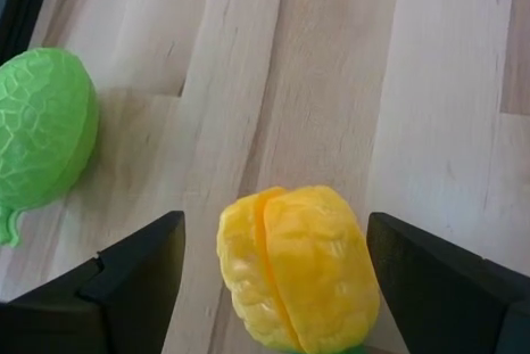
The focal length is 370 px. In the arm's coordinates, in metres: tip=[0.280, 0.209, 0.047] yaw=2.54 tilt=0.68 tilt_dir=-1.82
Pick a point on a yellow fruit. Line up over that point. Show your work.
Yellow fruit: pixel (298, 268)
Spot straight below the gripper: (279, 227)
Offset right in the image: about 0.006 m
Offset up in the image: about -0.012 m
Image right, in the arm's axes = (cos(yaw), sin(yaw)) = (cos(2.54), sin(2.54)) = (-0.824, 0.566)
Image up, in the arm's axes = (-sin(yaw), cos(yaw)) = (-0.566, -0.824)
Move = offset right * image right + offset up * image up = 0.006 * (-0.824, 0.566) + (-0.012) * (-0.566, -0.824) = (0.002, 0.013) m
Goal = tip + move = (0.280, 0.209) + (0.002, 0.013) = (0.282, 0.222) m
Length of the move = sqrt(0.002^2 + 0.013^2) = 0.013 m
Lined up before the move (within 0.02 m)? 0.013 < 0.02, so yes
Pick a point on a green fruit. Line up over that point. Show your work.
Green fruit: pixel (29, 129)
Spot straight below the gripper: (279, 227)
Offset right in the image: about -0.091 m
Offset up in the image: about 0.038 m
Image right, in the arm's axes = (cos(yaw), sin(yaw)) = (cos(2.54), sin(2.54)) = (-0.824, 0.566)
Image up, in the arm's axes = (-sin(yaw), cos(yaw)) = (-0.566, -0.824)
Move = offset right * image right + offset up * image up = -0.091 * (-0.824, 0.566) + 0.038 * (-0.566, -0.824) = (0.053, -0.083) m
Goal = tip + move = (0.280, 0.209) + (0.053, -0.083) = (0.333, 0.126) m
Length of the move = sqrt(0.053^2 + (-0.083)^2) = 0.098 m
Lined up before the move (within 0.02 m)? 0.098 >= 0.02, so no
